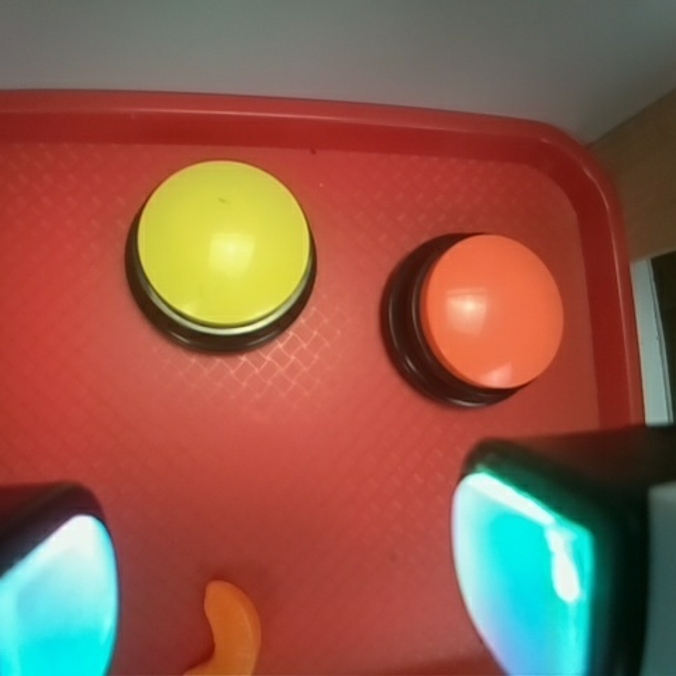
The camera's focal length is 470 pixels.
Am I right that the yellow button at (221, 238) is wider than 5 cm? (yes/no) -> yes
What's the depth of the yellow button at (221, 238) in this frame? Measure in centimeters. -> 18.3 cm
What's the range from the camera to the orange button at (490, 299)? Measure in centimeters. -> 20.2 cm
